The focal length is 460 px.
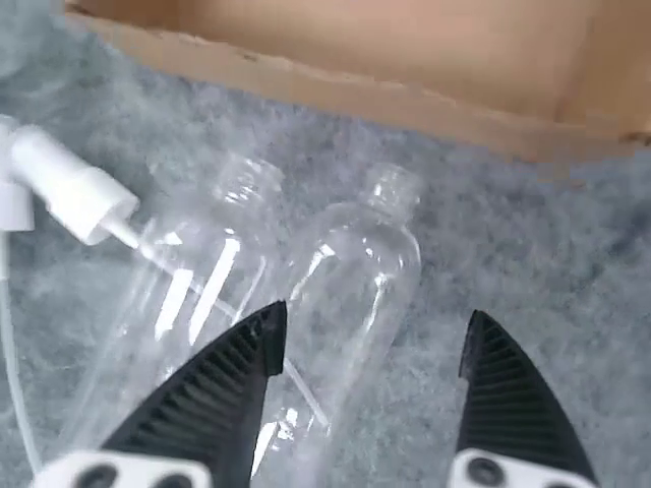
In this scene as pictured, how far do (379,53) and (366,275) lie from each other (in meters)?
0.08

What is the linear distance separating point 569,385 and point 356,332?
0.08 meters

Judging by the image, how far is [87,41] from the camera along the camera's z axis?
0.562ft

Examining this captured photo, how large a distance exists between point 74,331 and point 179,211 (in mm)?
61

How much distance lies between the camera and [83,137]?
0.563ft

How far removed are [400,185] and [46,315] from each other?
14.2 centimetres

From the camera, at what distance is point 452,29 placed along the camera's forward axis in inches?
6.41

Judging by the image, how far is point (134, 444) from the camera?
0.267 feet

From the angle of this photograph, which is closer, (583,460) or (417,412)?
(583,460)

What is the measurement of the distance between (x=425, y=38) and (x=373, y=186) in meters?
0.06

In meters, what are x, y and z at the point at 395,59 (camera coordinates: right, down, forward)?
(0.021, -0.066, 0.163)

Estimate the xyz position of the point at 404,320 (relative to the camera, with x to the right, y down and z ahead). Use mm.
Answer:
(25, 27, 165)

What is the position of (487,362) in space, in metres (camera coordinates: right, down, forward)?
(0.036, 0.028, 0.108)

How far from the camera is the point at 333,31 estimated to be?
0.541 feet

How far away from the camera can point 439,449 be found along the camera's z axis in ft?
0.55

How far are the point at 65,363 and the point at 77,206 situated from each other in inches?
2.54

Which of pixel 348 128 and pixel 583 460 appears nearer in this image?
pixel 583 460

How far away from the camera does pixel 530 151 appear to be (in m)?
0.14

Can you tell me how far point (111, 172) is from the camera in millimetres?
172

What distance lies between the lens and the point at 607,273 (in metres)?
0.16

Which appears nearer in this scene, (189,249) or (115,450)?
(115,450)
